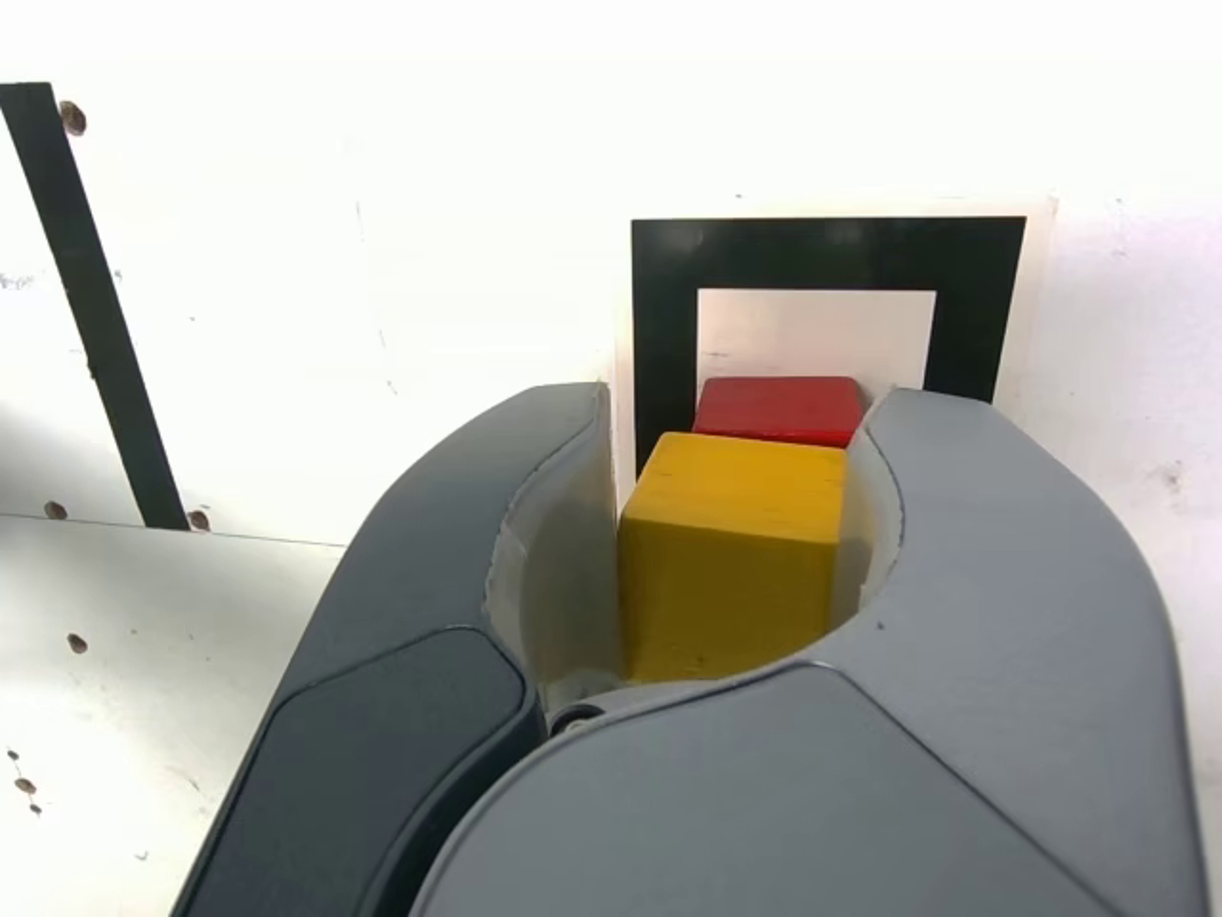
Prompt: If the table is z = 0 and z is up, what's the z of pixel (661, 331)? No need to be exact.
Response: Approximately 0 centimetres

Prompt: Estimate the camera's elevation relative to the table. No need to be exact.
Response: Approximately 20 centimetres

